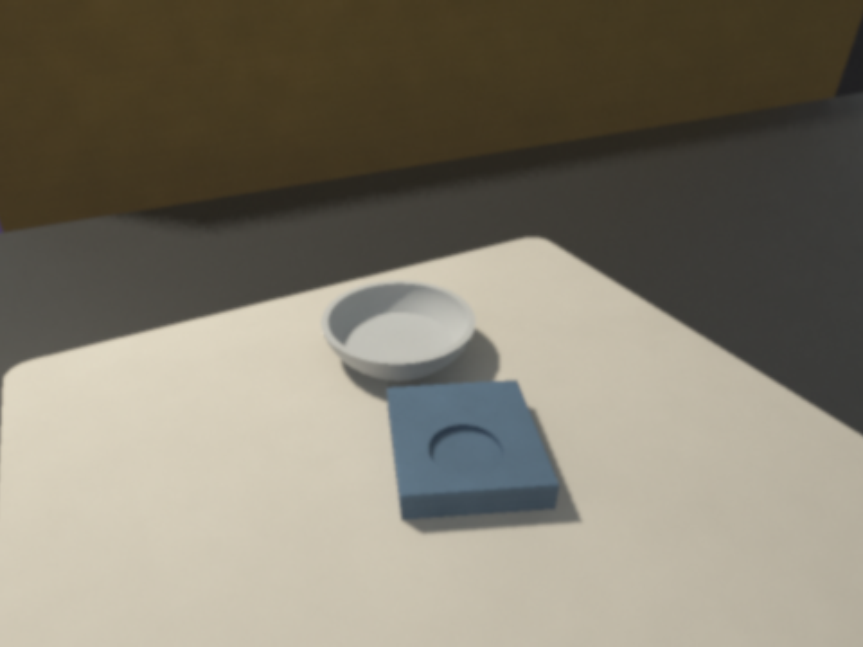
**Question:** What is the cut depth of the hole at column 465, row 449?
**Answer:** 4 mm

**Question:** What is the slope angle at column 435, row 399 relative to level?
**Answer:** 0°

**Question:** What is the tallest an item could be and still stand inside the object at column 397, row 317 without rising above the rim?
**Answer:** 17 mm

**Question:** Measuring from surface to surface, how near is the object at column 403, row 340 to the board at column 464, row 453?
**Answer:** 12 mm

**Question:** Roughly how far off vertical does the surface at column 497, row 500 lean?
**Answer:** 0°

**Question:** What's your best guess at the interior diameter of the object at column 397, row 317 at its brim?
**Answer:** 84 mm

